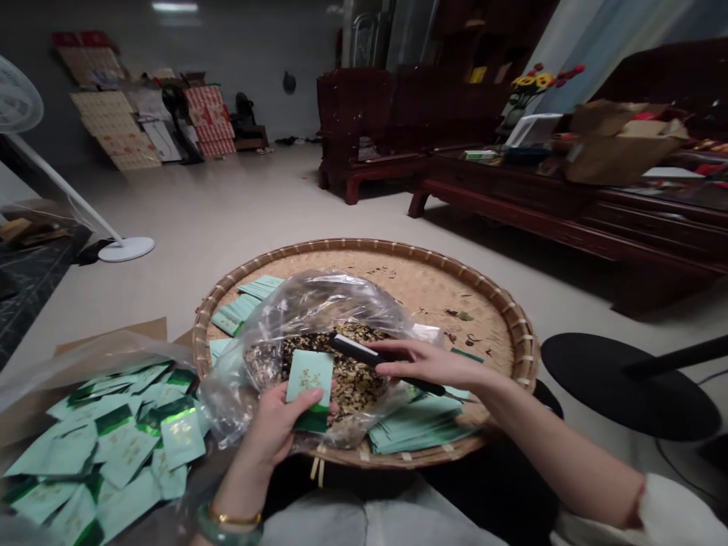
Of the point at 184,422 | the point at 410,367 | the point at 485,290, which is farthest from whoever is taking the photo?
the point at 485,290

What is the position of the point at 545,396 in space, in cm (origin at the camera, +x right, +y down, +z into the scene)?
(29.5, 27.7, 48.9)

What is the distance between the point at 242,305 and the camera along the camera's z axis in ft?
1.74

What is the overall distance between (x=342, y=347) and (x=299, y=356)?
0.06 meters

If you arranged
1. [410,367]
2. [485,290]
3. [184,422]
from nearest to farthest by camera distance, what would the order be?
[410,367] < [184,422] < [485,290]

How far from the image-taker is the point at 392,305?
46.6cm

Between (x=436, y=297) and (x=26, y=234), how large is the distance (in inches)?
99.63

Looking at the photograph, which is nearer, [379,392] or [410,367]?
[410,367]

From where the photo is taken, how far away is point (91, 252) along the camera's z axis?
1.25 meters

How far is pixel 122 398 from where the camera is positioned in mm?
374

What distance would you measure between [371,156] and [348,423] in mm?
2133

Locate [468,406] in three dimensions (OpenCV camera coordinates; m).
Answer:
(0.152, 0.271, 0.413)

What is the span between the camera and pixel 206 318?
478 millimetres

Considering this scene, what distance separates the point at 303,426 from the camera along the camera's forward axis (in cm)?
28.2

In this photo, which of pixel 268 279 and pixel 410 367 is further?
pixel 268 279

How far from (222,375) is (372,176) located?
2.09m

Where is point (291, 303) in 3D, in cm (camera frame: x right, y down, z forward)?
(-15.1, 8.4, 47.3)

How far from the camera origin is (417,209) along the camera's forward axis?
74.86 inches

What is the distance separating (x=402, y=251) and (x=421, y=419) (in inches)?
20.93

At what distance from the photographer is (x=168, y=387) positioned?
1.331ft

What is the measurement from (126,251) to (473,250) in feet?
7.72

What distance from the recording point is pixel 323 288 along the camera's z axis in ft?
1.70

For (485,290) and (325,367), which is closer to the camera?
(325,367)
